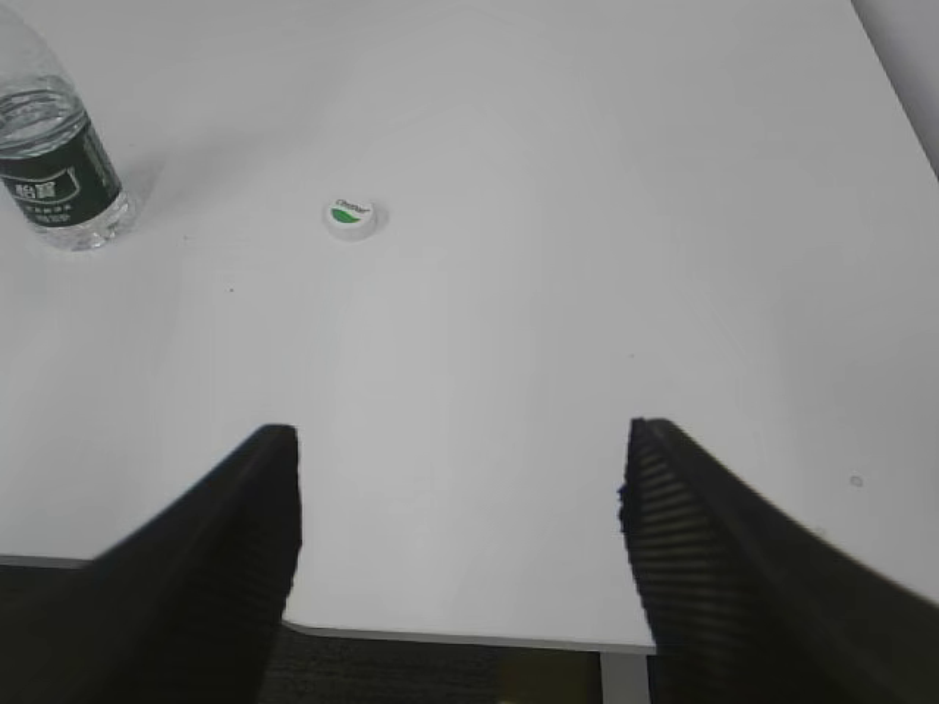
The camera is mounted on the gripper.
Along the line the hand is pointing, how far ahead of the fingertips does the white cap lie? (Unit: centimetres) 37.2 cm in the pointing direction.
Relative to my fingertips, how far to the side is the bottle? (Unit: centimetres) My estimate is 22.4 cm left.
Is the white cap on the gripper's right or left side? From what I can see, left.
